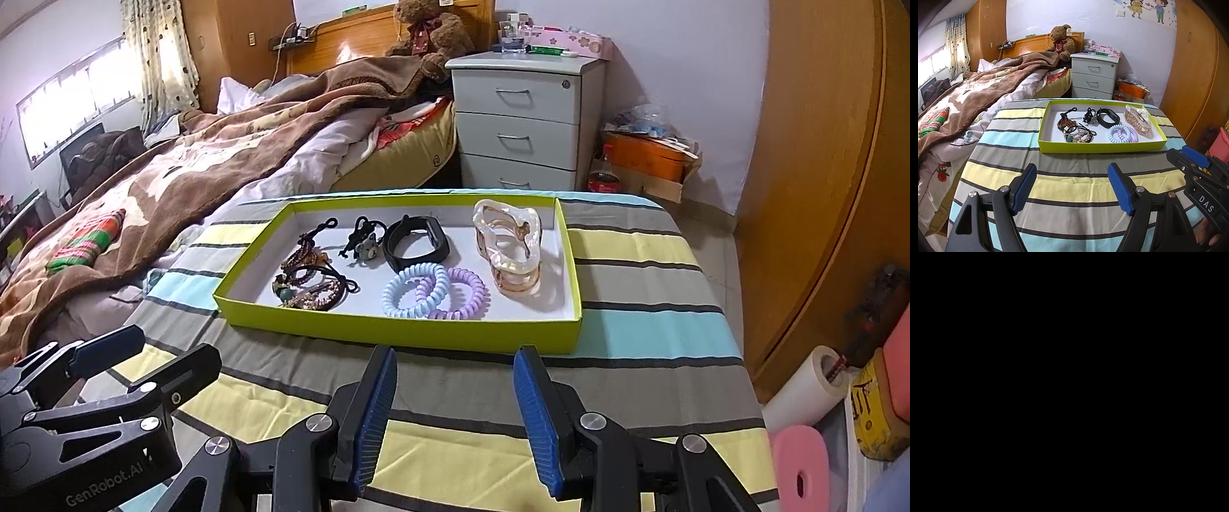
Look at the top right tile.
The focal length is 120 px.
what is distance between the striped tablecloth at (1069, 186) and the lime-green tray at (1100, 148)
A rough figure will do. approx. 87 mm
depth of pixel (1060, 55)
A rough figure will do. approx. 921 mm
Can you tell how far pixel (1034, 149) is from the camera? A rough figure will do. approx. 228 mm
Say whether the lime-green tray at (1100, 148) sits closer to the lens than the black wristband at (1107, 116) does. yep
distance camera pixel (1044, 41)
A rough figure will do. approx. 1210 mm
